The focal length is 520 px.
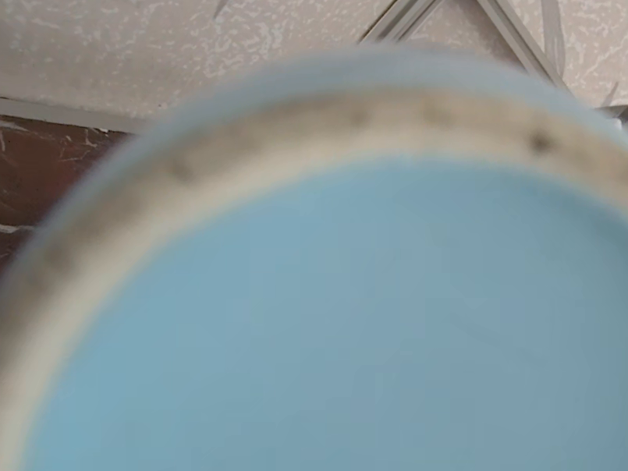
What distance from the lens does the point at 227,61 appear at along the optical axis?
0.721 metres

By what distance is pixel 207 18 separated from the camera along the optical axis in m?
0.655

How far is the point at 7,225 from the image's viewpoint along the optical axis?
19.10 inches

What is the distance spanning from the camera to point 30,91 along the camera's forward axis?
0.611 metres

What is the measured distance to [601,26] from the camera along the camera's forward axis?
66.6cm

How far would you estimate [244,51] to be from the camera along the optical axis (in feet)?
2.376

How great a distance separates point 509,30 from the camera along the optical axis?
711 millimetres

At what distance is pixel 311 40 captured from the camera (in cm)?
77.7

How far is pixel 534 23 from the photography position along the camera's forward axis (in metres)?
0.715
